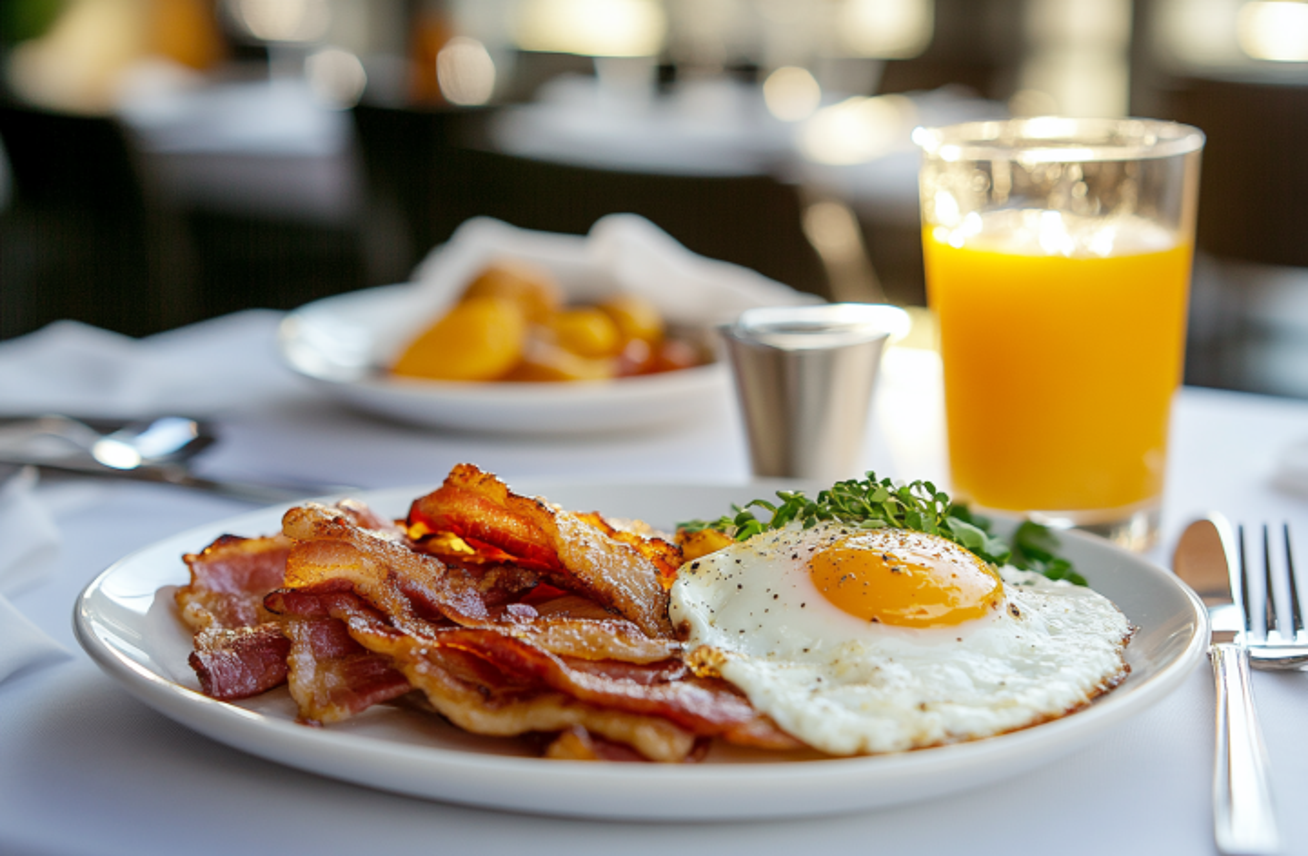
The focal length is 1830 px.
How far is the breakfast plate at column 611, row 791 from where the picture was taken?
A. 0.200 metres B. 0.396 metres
B
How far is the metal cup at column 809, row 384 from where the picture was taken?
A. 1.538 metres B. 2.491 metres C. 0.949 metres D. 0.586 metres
D
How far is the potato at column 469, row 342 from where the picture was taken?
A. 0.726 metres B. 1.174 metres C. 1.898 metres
A
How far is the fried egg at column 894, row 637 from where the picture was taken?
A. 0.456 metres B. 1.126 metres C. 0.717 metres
A
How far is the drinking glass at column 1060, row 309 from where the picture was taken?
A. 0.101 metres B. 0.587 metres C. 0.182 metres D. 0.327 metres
B
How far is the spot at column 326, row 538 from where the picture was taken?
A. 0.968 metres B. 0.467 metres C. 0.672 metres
B
